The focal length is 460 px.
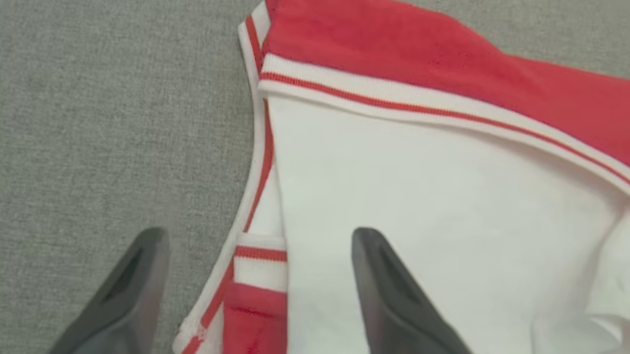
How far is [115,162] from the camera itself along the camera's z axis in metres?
0.166

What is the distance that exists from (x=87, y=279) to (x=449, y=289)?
0.123 metres

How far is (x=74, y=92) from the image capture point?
177 millimetres

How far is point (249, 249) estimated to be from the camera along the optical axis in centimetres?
14.7

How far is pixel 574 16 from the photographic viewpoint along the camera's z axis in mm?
274

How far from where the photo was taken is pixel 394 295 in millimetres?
85

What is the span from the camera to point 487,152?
0.181 meters

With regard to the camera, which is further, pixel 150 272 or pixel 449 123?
pixel 449 123

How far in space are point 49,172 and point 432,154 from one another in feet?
0.467

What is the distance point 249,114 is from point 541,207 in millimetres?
114

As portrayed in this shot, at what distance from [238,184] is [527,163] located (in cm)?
10.6

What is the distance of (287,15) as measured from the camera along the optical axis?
189mm

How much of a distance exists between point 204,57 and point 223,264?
9.6 centimetres

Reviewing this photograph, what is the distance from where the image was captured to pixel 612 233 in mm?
169

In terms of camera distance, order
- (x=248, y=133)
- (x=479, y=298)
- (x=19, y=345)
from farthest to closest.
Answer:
1. (x=248, y=133)
2. (x=479, y=298)
3. (x=19, y=345)

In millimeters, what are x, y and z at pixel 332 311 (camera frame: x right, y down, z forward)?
(5, 43, 144)

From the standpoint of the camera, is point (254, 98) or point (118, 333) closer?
point (118, 333)

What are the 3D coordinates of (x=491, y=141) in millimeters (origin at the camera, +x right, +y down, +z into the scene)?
(65, -13, 184)

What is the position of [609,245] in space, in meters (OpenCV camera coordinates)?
(0.097, 0.023, 0.165)

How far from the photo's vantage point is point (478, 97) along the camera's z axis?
0.631 feet

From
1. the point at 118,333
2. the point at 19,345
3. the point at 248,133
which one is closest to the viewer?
the point at 118,333

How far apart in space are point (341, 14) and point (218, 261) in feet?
0.363
